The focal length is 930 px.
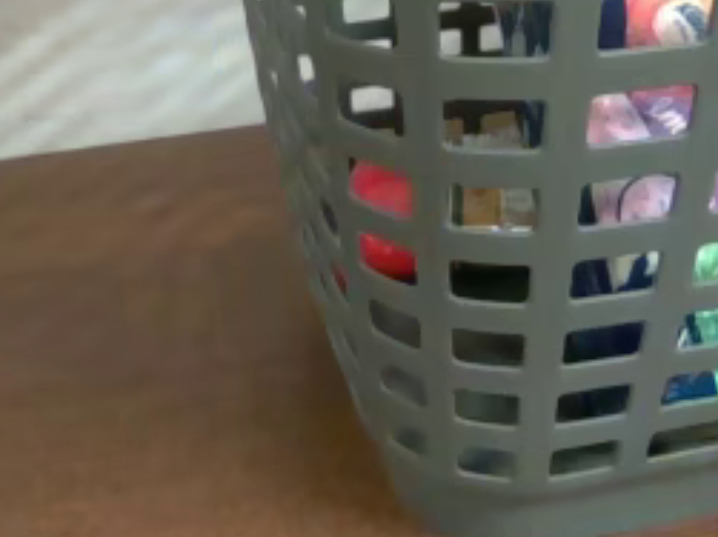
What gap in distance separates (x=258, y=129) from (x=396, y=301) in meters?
0.388

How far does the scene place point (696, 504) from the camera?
316 mm

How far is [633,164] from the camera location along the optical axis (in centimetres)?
21.3

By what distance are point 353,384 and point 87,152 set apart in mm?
355

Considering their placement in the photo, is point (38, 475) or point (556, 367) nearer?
point (556, 367)

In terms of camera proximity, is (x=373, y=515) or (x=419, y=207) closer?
(x=419, y=207)

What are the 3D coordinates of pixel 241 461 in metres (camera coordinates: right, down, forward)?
(-0.045, 0.073, 0.355)

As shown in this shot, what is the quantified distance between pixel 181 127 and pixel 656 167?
44.8 centimetres

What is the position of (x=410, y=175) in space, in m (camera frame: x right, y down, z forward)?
(0.012, -0.022, 0.220)

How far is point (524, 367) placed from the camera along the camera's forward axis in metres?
0.251

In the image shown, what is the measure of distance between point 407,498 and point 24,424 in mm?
163

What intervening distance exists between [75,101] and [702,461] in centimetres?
44.6

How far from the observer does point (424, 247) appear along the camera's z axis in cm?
23.3

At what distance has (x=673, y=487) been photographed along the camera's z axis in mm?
305

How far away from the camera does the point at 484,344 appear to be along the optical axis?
25.8 centimetres

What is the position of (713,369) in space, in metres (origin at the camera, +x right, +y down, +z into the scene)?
(0.098, 0.028, 0.264)

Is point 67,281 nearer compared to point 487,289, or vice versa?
point 487,289

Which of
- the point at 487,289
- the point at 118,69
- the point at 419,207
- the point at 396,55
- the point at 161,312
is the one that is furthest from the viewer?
the point at 118,69

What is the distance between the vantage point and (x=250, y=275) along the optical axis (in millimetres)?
465

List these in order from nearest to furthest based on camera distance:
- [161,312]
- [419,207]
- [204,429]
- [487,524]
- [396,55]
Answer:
[396,55] → [419,207] → [487,524] → [204,429] → [161,312]

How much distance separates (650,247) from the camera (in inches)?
9.08

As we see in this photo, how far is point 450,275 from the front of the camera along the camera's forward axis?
0.786 feet
